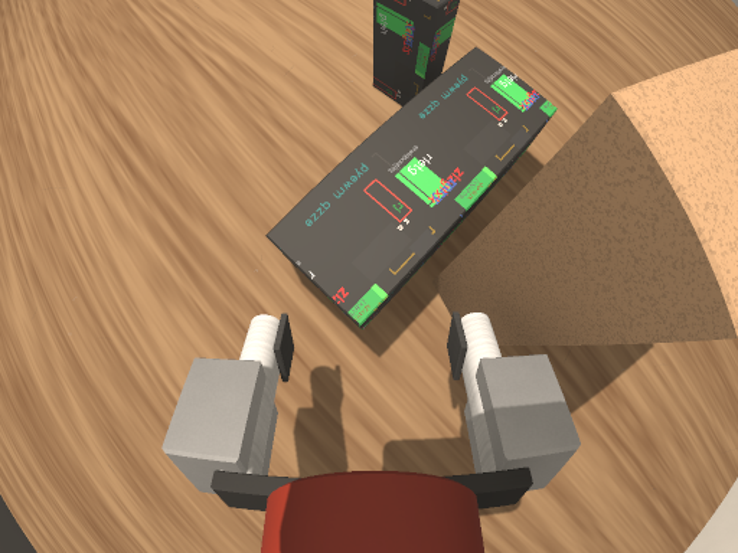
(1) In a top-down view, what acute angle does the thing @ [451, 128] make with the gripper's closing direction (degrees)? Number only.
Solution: 46
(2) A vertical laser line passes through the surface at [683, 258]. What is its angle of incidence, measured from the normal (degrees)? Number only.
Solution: 90
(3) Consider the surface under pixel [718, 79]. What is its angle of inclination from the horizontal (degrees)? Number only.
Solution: 0
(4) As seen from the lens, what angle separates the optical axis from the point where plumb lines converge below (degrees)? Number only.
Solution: 10
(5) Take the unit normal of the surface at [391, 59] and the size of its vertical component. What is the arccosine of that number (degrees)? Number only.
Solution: 90
